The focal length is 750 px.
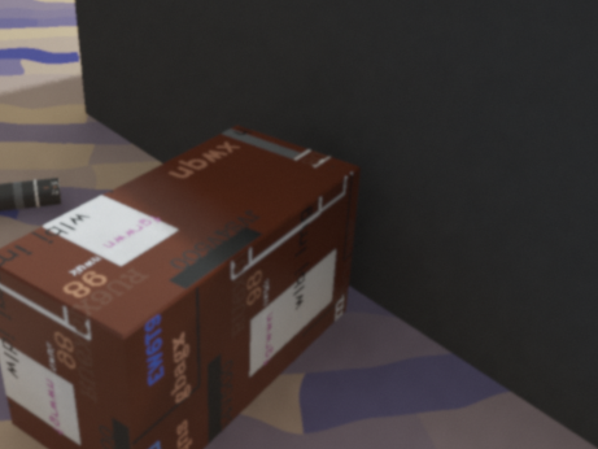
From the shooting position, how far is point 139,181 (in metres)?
0.277

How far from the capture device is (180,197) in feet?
0.881

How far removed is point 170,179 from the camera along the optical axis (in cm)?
27.9

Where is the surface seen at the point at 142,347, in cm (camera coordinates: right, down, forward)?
(-4.4, 3.4, 21.3)

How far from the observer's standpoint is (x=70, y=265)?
0.231 metres

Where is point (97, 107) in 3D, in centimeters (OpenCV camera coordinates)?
(-13.0, -7.6, 48.3)

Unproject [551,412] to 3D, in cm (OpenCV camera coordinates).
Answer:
(9.4, 7.0, 28.6)

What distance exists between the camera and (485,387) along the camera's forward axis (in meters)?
0.299

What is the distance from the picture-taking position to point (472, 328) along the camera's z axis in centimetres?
30.2

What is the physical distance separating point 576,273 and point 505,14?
0.090 m

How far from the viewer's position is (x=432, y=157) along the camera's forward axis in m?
0.287

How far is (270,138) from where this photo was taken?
314 mm

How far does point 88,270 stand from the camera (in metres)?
0.229
